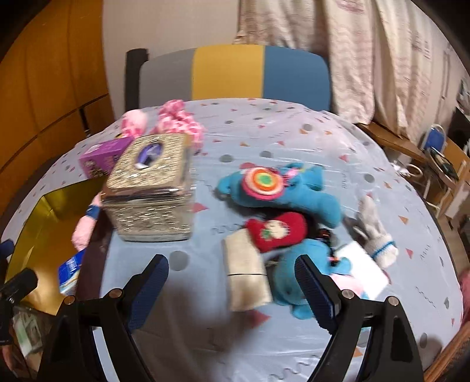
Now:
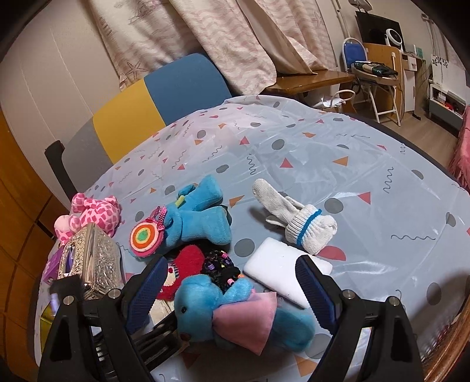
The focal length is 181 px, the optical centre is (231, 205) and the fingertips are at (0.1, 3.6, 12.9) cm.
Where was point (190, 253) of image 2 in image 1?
[299, 219]
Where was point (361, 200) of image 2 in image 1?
[406, 253]
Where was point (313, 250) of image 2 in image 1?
[382, 266]
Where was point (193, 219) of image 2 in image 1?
[313, 194]
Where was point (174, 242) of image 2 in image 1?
[285, 202]
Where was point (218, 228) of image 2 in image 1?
[337, 213]
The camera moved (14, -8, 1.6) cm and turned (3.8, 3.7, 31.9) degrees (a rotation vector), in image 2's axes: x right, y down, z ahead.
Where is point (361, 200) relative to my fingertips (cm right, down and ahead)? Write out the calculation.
In image 1: (406, 253)
Lens distortion: too large to triangulate
Estimated depth ~ 22.7 cm
Right of the camera ~ 20.3 cm
Down from the camera ~ -0.7 cm
Offset = (right, down, depth) - fingertips = (20.3, -0.7, 22.7) - (0.1, 3.6, 12.9) = (20.2, -4.3, 9.8) cm
Between the fingers? no
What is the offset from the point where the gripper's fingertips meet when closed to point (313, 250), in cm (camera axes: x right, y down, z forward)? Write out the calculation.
In image 1: (382, 266)
Lens distortion: too large to triangulate
Estimated depth ~ 18.9 cm
Right of the camera ~ 9.6 cm
Down from the camera ~ 5.3 cm
Offset = (right, down, depth) - fingertips = (9.6, 5.3, 18.9) - (0.1, 3.6, 12.9) = (9.5, 1.7, 6.0) cm
Between the fingers? no
